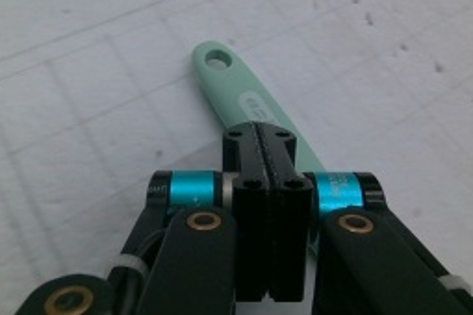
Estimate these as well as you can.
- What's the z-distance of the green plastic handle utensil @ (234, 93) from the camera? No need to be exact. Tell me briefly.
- The depth of the green plastic handle utensil @ (234, 93) is 12 centimetres.
